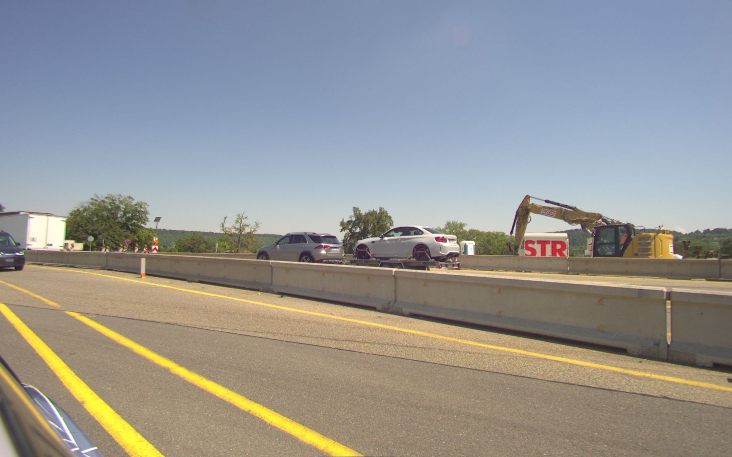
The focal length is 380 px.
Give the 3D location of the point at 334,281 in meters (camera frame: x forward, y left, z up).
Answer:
(8.21, 0.56, -1.14)

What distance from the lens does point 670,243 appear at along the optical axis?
62.4 ft

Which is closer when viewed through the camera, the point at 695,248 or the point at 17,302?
the point at 17,302

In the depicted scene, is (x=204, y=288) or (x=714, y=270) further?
(x=714, y=270)

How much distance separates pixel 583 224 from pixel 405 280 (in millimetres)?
19592

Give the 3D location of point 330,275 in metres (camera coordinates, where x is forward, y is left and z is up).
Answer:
(8.32, 0.65, -1.02)

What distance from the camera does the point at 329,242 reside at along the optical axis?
1667 cm

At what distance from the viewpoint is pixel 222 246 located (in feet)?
238

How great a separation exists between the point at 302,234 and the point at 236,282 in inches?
288

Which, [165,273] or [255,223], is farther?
[255,223]

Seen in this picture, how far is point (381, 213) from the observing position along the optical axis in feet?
240

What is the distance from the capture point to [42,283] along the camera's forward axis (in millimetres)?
12079

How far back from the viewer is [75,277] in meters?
14.0

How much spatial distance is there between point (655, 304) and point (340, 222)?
68.5m

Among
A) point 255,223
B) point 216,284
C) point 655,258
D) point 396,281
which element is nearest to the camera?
point 396,281

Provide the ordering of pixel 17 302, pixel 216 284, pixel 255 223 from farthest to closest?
pixel 255 223 → pixel 216 284 → pixel 17 302

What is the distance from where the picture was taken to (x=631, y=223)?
64.3 feet

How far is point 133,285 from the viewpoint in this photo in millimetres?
11303

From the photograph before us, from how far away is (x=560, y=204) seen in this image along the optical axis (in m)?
23.4

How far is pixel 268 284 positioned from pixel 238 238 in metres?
68.0

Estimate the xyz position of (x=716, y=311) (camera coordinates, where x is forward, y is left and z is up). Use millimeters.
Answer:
(4148, -3883, -896)

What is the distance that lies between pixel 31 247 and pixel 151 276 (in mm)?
16567

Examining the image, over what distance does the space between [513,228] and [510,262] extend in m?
6.38
